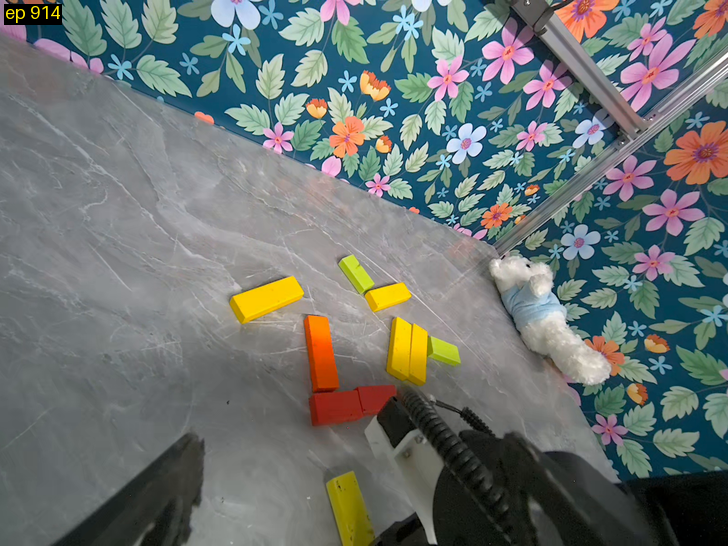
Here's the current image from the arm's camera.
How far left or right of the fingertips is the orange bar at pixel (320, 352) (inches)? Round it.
2 inches left, more or less.
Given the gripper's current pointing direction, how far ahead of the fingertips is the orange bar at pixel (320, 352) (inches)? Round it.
9 inches from the fingertips.
